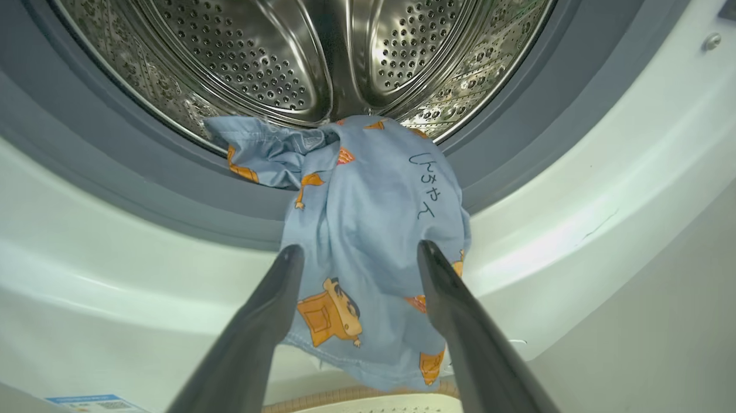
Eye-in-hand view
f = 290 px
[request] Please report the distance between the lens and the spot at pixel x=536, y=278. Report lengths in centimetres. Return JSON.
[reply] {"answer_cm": 24.4}
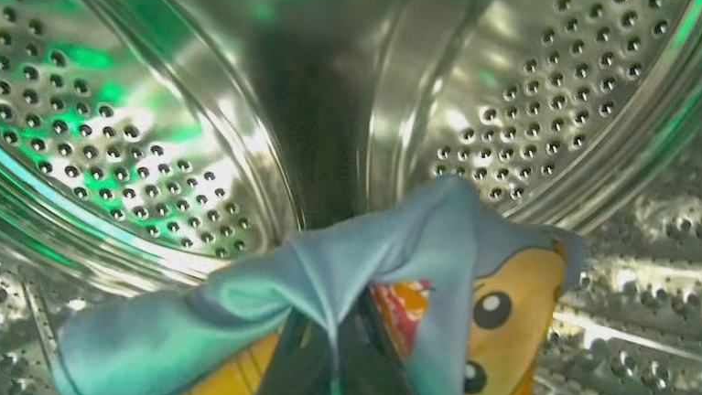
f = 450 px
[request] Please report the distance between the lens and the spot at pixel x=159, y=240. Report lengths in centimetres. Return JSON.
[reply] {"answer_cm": 35.3}
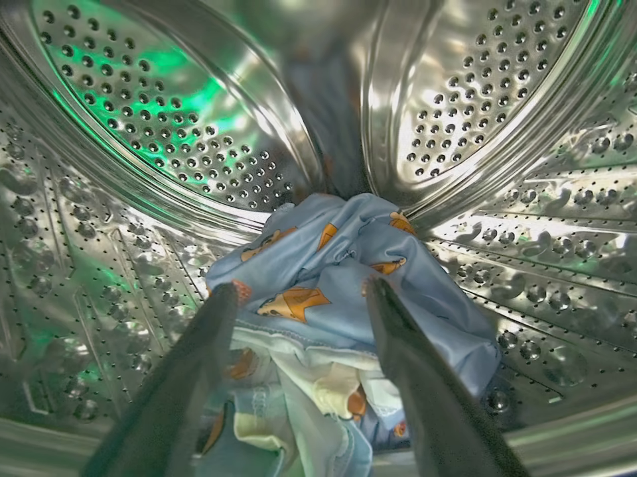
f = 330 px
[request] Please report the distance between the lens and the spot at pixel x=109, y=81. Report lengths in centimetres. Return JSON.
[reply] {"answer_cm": 28.7}
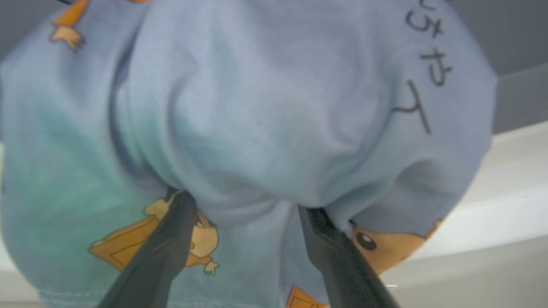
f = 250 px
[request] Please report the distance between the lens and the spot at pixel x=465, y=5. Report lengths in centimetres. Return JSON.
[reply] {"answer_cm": 9.3}
